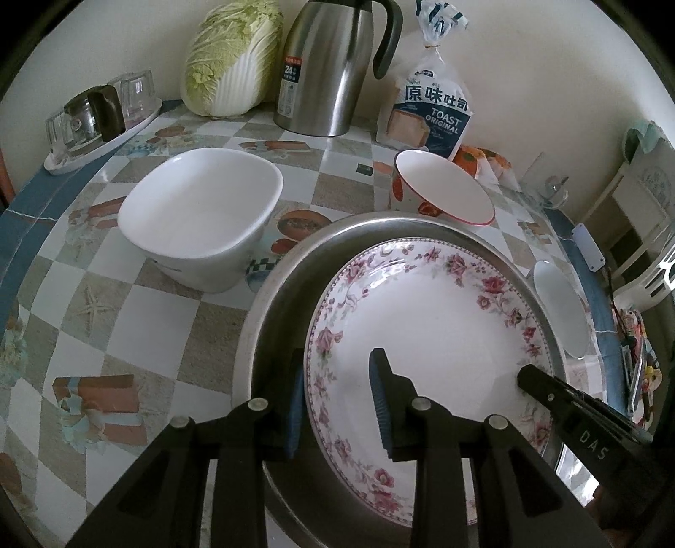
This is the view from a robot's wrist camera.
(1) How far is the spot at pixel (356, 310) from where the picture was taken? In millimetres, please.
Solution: 152 mm.
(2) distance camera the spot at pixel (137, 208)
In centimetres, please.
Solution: 13.7 cm.
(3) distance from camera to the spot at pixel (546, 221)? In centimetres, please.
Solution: 40.5 cm.
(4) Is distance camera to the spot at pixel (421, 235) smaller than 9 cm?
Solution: No.
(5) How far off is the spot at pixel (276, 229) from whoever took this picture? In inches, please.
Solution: 8.8 in.
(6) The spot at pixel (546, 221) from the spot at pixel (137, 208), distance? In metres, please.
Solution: 0.653 m.
